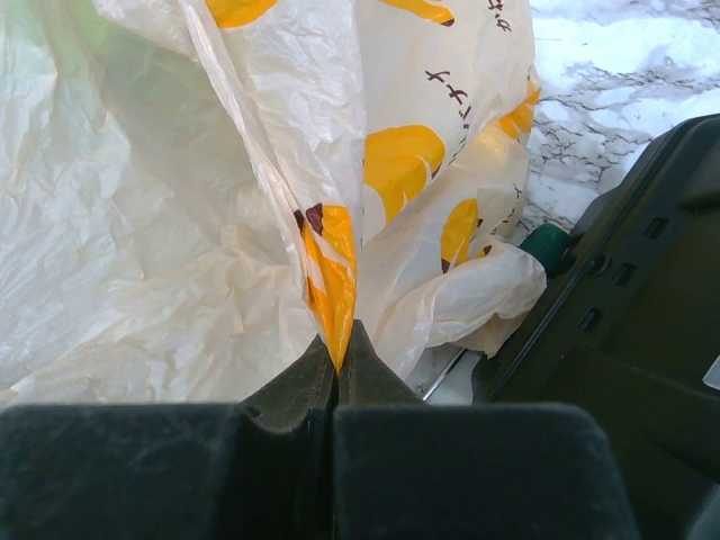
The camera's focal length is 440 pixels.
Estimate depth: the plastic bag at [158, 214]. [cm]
31.5
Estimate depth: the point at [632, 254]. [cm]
18.5
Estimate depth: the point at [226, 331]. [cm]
30.2
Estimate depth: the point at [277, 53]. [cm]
10.3
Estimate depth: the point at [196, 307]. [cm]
30.8
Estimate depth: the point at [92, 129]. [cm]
31.6
